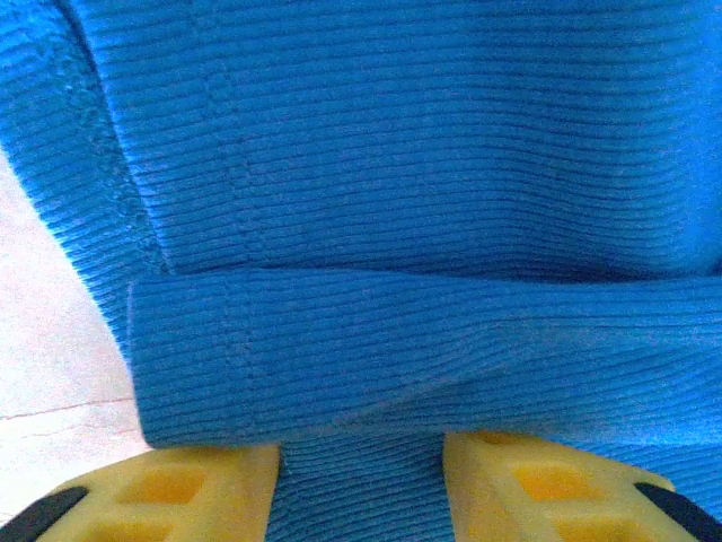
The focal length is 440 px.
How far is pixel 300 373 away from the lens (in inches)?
2.66

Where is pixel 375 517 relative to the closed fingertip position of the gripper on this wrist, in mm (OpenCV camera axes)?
(4, 17, 0)

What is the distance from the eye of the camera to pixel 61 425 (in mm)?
93

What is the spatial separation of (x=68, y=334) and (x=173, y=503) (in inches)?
1.49

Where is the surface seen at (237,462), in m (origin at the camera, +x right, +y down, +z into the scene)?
(-0.019, 0.031, 0.071)

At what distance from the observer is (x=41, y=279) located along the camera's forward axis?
7.6cm

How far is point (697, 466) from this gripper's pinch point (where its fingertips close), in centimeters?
7.6

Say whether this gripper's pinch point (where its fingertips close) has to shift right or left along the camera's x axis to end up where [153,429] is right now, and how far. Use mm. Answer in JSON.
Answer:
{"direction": "left", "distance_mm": 31}

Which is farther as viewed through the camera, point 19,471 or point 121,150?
point 19,471

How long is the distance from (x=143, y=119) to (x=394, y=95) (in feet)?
0.115

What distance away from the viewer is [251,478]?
76 millimetres

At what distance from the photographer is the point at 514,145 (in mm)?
67

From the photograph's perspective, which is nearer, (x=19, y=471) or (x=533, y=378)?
(x=533, y=378)

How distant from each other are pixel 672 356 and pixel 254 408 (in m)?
0.070

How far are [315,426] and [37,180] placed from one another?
0.179 ft

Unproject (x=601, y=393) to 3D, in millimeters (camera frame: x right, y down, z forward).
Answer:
(42, 21, 75)

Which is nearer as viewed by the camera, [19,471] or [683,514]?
[683,514]

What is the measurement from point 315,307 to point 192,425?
26 mm

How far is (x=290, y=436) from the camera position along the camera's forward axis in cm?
7.0

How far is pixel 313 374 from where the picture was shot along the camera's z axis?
0.222 feet

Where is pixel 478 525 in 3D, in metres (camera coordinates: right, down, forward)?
(0.020, 0.041, 0.071)

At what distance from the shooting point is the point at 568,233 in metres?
0.073

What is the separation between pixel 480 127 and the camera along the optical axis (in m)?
0.066

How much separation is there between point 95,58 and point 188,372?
0.045m
